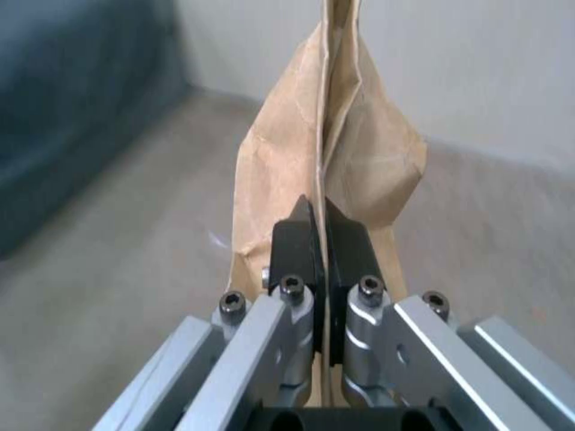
### Pick the farther one: point (70,404) or point (555,78). Tell me briefly.
That would be point (555,78).

### Does point (164,320) lie beyond 29 in of the camera?
nope

### Give me the range from the camera to point (526,239). Measure in inches. Tell me briefly.
About 21.4 in from the camera.

### What's the depth of point (452,282) in this frame in inches? Tell me briefly.
About 20.0 in.

### What's the distance from my viewpoint to point (487,236) in inches? Tell me briefly.
That's 21.9 in.

### What's the depth of point (224,185) in this frame in inches? Tell me briefly.
It's about 28.2 in away.

### Judging from the image, how far is point (526,239) from point (487,236) in inches? Tell me briefly.
It comes to 2.6 in.

